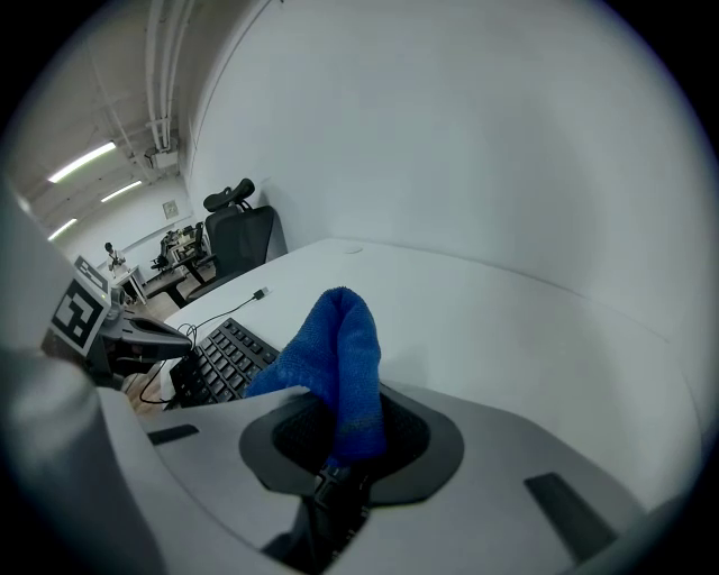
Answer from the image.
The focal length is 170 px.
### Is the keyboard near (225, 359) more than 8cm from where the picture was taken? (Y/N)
Y

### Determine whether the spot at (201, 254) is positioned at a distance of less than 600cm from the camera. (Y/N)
Y

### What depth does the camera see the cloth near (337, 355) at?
~9.6cm

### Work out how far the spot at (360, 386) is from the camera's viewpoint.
~8.0cm

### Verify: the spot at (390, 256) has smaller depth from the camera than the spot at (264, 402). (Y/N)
N

